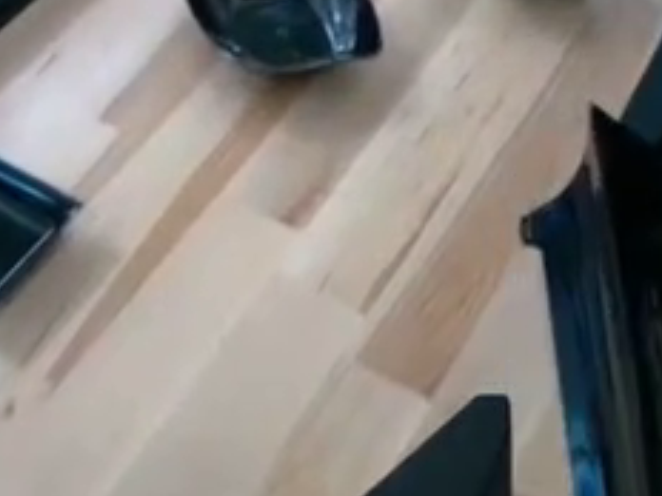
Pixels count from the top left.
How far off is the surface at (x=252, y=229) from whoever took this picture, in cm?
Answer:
43.6 centimetres
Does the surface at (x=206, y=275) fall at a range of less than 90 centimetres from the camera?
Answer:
yep
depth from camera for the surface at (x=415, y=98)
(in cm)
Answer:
47.8 centimetres
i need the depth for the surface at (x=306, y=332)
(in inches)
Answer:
16.1 inches
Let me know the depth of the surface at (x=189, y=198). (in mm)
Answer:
444 millimetres
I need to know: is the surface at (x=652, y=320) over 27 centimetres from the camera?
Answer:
nope
